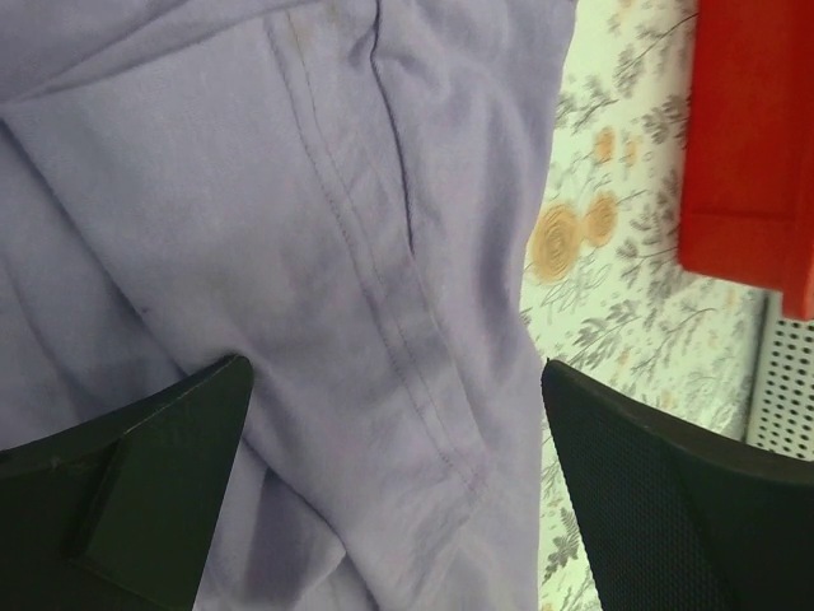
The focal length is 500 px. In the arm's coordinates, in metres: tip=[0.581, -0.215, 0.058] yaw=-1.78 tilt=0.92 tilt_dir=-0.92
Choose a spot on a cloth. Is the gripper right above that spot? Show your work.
Cloth: pixel (293, 185)
Going straight down, the gripper lands at: (342, 350)
Gap right in the image ~ -0.016 m
Gap up in the image ~ 0.054 m
Image right, in the arm's axes = (cos(yaw), sin(yaw)) = (cos(-1.78), sin(-1.78)) = (-0.208, -0.978)
Image up, in the arm's axes = (-sin(yaw), cos(yaw)) = (0.978, -0.208)
Move = gap right * image right + gap up * image up = -0.016 * (-0.208, -0.978) + 0.054 * (0.978, -0.208) = (0.056, 0.004) m
Target = tip + move = (0.581, -0.215) + (0.056, 0.004) = (0.637, -0.211) m
Length of the move = sqrt(0.056**2 + 0.004**2) = 0.056 m
Lined up (within 0.02 m)? 0.056 >= 0.02, so no
